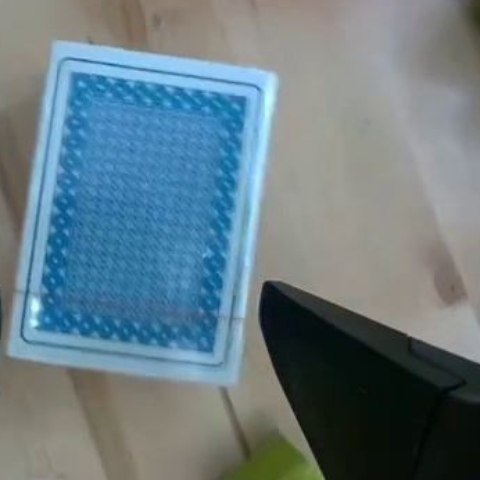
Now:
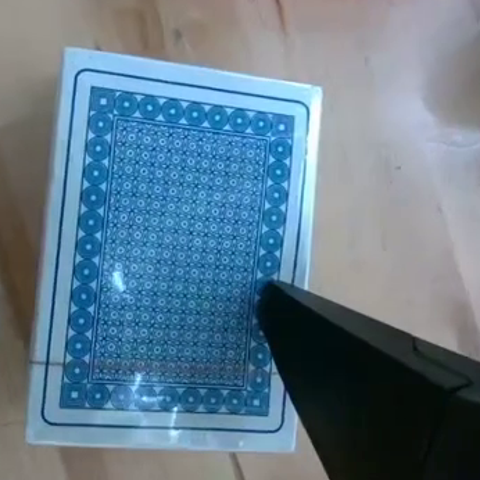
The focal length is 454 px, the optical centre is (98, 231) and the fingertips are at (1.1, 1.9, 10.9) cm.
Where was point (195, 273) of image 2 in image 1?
[154, 228]
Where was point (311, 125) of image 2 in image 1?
[262, 104]
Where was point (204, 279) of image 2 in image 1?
[162, 234]
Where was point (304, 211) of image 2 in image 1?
[254, 179]
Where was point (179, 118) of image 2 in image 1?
[145, 98]
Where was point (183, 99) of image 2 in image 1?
[150, 82]
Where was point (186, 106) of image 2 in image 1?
[152, 88]
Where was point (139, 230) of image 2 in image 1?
[107, 190]
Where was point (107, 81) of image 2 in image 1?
[85, 67]
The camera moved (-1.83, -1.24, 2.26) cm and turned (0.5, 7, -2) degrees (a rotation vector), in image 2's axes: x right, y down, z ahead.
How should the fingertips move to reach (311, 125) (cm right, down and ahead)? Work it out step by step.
In image 1: (262, 104)
Lens distortion: small
Corrected for the turn = (262, 104) rotated by (-0.5, -7, 2) degrees = (205, 117)
Shift in x = 205 - 311 = -106 px
Pixels from centre = 205 - 98 = 107 px
Depth = (focal length × move right - pixels from centre × move ahead) / shift = (454 × (-1.83) - 107 × 2.26) / (-106) = (-830.82 - 241.82) / (-106) = -1072.64 / (-106) = 10.1 cm
Right of the camera = (x - centre x) × depth / focal length = (311 - 98) × 10.1 / 454 = 4.7 cm
Down from the camera = (y - centre y) × depth / focal length = (125 - 231) × 10.1 / 454 = -2.4 cm
Offset = (right, down, depth) - fingertips = (4.7, -2.4, 10.1) - (1.1, 1.9, 10.9) = (3.6, -4.3, -0.8) cm
Is that point where the fingertips would close? no
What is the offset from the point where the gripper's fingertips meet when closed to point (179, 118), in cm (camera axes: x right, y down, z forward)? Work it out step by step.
In image 1: (145, 98)
Lens distortion: small
Corrected for the turn = (145, 98) rotated by (-0.5, -7, 2) degrees = (94, 104)
Shift in x = 94 - 179 = -85 px
Pixels from centre = 94 - 98 = -4 px
Depth = (focal length × move right - pixels from centre × move ahead) / shift = (454 × (-1.83) - (-4) × 2.26) / (-85) = (-830.82 - (-9.04)) / (-85) = -821.78 / (-85) = 9.7 cm
Right of the camera = (x - centre x) × depth / focal length = (179 - 98) × 9.7 / 454 = 1.7 cm
Down from the camera = (y - centre y) × depth / focal length = (118 - 231) × 9.7 / 454 = -2.4 cm
Offset = (right, down, depth) - fingertips = (1.7, -2.4, 9.7) - (1.1, 1.9, 10.9) = (0.6, -4.3, -1.2) cm
Is that point where the fingertips would close? no
